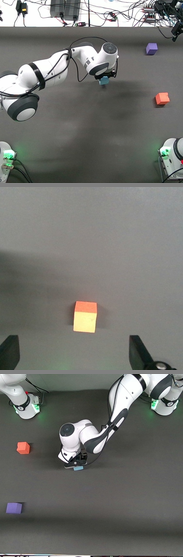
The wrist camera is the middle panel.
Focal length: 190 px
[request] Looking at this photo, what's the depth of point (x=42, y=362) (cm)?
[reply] 63.5 centimetres, roughly.
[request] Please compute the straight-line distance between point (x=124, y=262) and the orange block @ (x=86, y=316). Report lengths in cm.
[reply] approx 18.0 centimetres
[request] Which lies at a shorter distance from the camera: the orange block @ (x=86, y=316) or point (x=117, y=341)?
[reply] The closer one is the orange block @ (x=86, y=316).
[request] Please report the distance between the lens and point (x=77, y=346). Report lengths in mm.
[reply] It's roughly 612 millimetres from the lens.
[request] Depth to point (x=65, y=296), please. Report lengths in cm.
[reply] Somewhere near 55.1 centimetres.
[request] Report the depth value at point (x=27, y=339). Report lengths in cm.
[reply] I'd say 60.3 centimetres.
